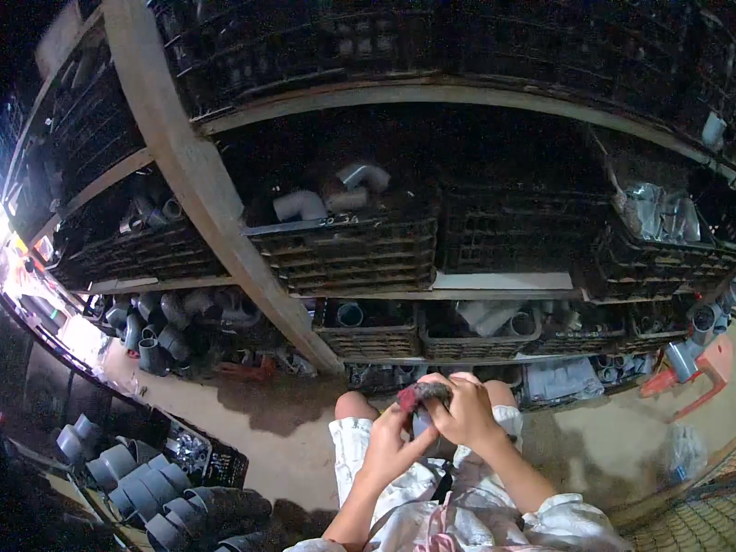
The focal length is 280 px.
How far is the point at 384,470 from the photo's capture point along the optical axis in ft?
0.910

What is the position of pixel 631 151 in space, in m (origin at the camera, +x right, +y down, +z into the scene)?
(0.460, -0.230, 0.301)

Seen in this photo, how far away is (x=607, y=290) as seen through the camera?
415 millimetres

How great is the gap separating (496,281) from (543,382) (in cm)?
56.3

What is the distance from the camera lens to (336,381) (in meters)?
1.001

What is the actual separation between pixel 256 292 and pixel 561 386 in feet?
3.203

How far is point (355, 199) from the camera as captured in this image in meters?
0.455

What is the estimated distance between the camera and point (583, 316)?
0.653 m

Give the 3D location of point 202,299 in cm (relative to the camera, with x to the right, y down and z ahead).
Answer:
(-49.2, 6.8, 73.0)

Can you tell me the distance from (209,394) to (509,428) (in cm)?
131.2

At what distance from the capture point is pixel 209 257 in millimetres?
534

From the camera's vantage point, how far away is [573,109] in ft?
0.695

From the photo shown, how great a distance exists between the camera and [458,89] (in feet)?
0.763

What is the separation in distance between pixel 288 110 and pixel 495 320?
618 millimetres

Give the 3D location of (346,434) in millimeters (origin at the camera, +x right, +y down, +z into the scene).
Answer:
(-57, 349, 558)

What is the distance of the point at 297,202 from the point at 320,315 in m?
0.386

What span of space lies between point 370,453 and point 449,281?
0.353 meters

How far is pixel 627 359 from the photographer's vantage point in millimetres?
693
